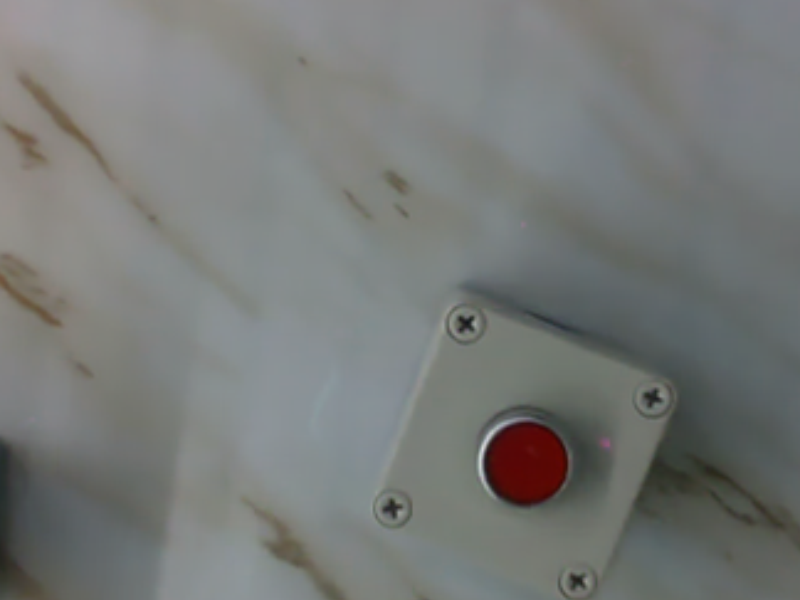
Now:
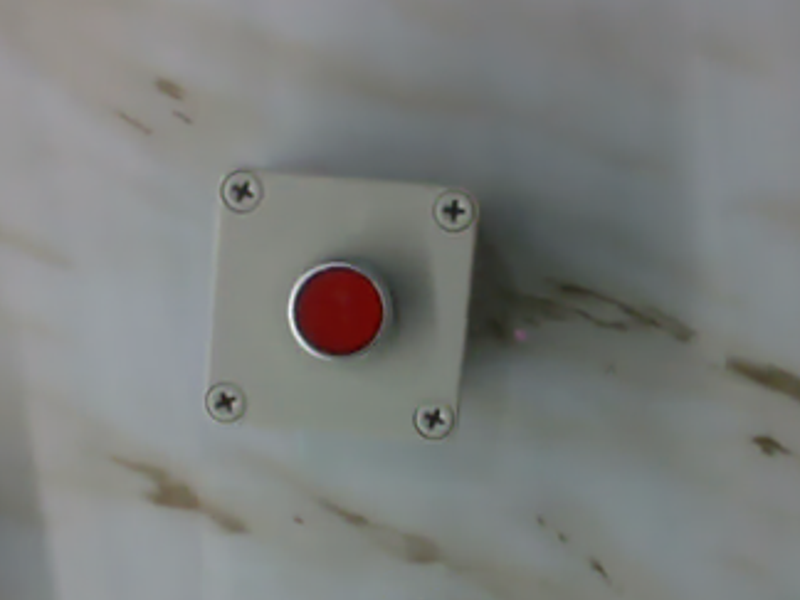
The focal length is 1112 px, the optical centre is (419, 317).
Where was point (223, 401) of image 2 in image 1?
[390, 506]
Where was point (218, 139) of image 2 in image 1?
[429, 240]
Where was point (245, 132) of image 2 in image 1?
[456, 240]
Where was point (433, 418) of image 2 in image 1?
[577, 580]
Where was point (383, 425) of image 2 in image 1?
[530, 574]
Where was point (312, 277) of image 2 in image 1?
[511, 426]
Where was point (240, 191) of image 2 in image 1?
[464, 323]
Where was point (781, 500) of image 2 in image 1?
out of view
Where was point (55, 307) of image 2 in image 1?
[234, 348]
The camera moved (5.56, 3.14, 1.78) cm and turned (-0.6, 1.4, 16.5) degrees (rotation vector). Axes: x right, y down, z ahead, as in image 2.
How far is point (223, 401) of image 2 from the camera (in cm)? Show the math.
In image 1: (390, 506)
Lens distortion: small
Without the rotation = (390, 506) rotated by (0.6, -1.4, -16.5) degrees = (416, 499)
Shift in x = 416 - 223 = 193 px
Pixels from centre = 416 - 419 = -3 px
Depth = (focal length * move right - pixels from centre * move ahead) / shift = (1112 * 5.56 - (-3) * 1.78) / 193 = (6182.72 - (-5.34)) / 193 = 6188.06 / 193 = 32.1 cm
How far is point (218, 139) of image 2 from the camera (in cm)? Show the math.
In image 1: (429, 240)
Lens distortion: small
Without the rotation = (429, 240) rotated by (0.6, -1.4, -16.5) degrees = (378, 233)
Shift in x = 378 - 218 = 160 px
Pixels from centre = 378 - 419 = -41 px
Depth = (focal length * move right - pixels from centre * move ahead) / shift = (1112 * 5.56 - (-41) * 1.78) / 160 = (6182.72 - (-72.98)) / 160 = 6255.7 / 160 = 39.1 cm
